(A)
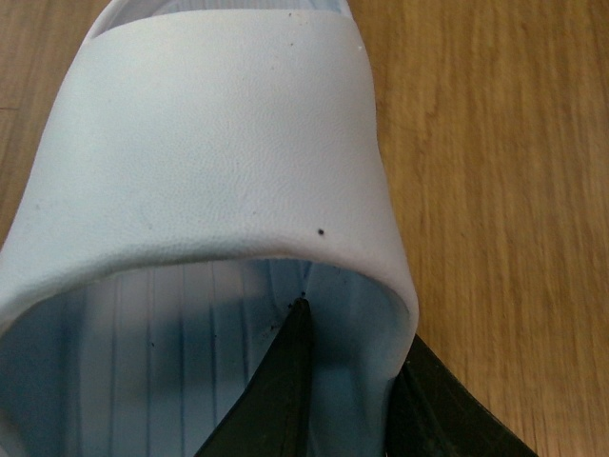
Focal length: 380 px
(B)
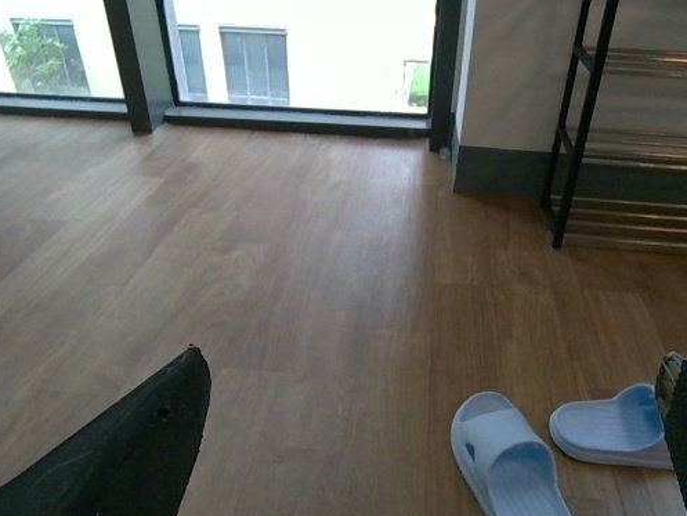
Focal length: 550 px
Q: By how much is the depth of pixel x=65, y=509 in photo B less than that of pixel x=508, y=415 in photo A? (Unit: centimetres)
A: 5.3 cm.
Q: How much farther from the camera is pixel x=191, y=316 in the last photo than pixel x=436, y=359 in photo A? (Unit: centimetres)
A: 85.4 cm.
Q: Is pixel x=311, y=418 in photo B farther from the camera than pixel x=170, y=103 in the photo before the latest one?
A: Yep.
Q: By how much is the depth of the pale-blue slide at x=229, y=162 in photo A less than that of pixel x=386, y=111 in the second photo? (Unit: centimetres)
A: 160.5 cm.
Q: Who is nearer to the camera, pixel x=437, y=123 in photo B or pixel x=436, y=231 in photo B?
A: Pixel x=436, y=231 in photo B.
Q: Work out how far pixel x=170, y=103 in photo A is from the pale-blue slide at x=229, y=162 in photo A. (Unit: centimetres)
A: 1.8 cm.
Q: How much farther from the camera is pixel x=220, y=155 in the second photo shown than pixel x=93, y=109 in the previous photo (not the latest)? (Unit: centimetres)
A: 140.6 cm.
